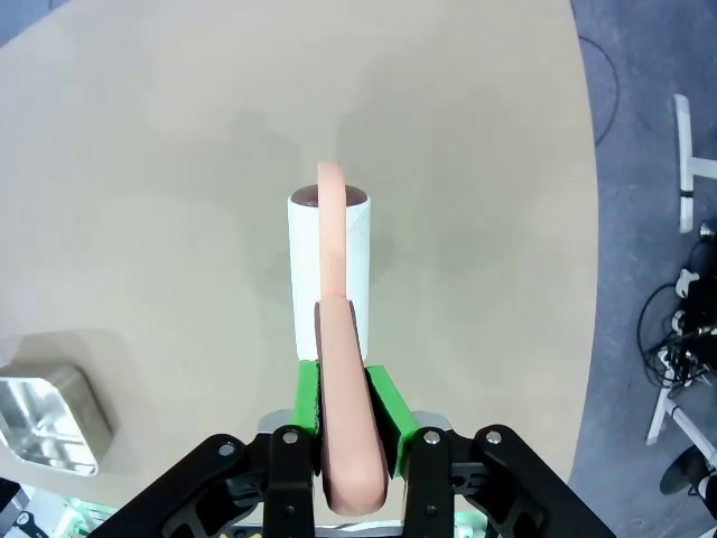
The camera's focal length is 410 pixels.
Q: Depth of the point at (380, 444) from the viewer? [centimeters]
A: ~11.0 cm.
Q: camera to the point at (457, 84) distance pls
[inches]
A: ~10.9 in.
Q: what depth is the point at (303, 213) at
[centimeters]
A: ~18.7 cm.
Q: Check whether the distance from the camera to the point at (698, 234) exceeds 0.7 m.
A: Yes.
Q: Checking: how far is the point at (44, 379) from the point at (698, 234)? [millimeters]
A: ~1576 mm.
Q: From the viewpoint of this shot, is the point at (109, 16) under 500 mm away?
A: Yes.
